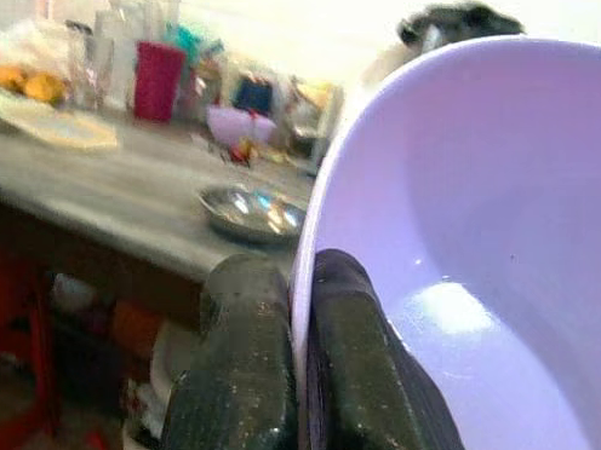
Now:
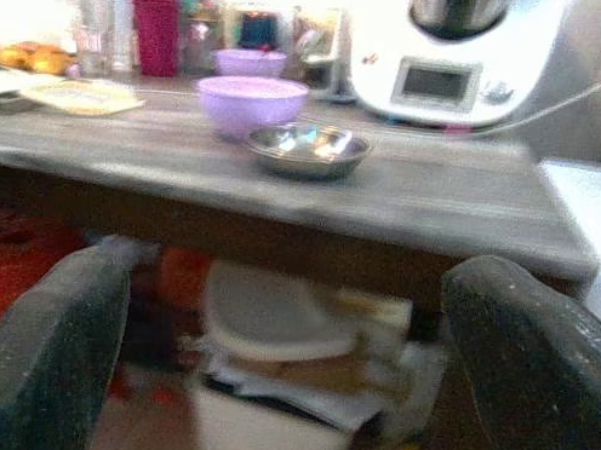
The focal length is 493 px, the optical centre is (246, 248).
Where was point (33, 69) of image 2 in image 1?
[24, 93]
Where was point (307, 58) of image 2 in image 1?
[295, 130]
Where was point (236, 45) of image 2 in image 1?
[231, 105]
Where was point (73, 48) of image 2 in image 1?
[68, 80]
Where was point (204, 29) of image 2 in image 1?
[202, 85]
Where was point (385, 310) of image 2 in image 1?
hidden
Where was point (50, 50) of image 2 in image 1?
[44, 77]
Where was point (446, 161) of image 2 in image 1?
hidden
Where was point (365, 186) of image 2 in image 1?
hidden
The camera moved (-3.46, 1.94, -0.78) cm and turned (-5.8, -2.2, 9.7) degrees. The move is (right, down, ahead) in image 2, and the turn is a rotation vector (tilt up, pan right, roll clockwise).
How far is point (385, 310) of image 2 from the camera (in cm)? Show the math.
In image 1: hidden, so can't triangulate
Depth ≈ 101.8 cm
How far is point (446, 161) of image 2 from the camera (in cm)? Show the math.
In image 1: hidden, so can't triangulate
Depth ≈ 59.0 cm
